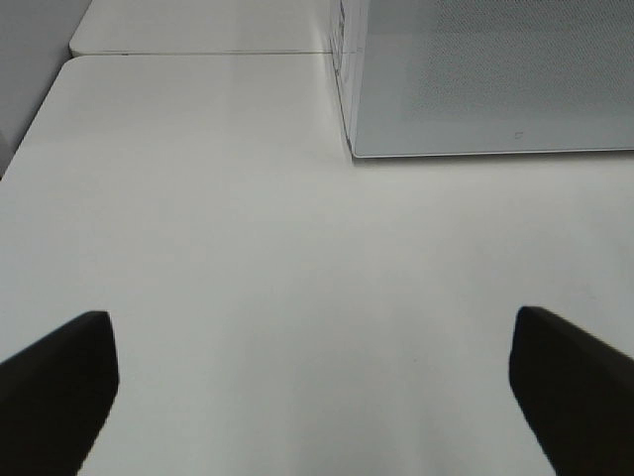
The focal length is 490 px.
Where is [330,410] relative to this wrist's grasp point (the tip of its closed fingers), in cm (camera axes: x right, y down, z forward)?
(1.0, 10.0, 21.5)

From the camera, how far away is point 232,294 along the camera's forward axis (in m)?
0.404

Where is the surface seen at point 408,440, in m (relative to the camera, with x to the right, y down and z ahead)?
(0.061, 0.146, 0.321)

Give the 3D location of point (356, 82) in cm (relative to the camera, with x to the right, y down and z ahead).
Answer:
(3.7, -12.0, 43.9)

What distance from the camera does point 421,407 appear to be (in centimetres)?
33.5

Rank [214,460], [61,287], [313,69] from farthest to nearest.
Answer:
[313,69] → [61,287] → [214,460]

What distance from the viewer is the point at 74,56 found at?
0.703m

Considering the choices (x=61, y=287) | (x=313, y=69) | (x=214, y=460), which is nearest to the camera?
(x=214, y=460)

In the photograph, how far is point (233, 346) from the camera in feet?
1.216

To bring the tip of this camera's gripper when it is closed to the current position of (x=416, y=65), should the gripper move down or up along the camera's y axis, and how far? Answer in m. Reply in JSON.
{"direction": "up", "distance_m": 0.161}

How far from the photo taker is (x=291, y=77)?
2.029ft

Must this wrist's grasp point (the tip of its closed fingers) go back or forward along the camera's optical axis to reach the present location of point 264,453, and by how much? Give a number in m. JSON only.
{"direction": "forward", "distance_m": 0.197}

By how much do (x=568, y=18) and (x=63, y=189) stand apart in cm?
48.7

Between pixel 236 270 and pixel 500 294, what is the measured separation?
218 mm

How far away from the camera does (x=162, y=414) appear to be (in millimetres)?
338

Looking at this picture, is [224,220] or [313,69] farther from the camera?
[313,69]

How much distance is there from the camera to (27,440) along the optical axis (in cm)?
8.5

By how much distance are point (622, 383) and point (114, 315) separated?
37.7cm

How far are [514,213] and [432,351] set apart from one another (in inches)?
6.38

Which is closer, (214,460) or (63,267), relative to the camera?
(214,460)

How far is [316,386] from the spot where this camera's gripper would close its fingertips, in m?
0.243

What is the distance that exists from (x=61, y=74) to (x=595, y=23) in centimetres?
62.0

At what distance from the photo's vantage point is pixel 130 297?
403mm

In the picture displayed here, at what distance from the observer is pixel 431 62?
16.51 inches

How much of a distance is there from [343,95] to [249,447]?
1.160ft

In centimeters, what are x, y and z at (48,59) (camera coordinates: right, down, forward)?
(-34.8, -20.5, 64.3)

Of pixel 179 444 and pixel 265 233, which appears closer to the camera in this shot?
pixel 179 444
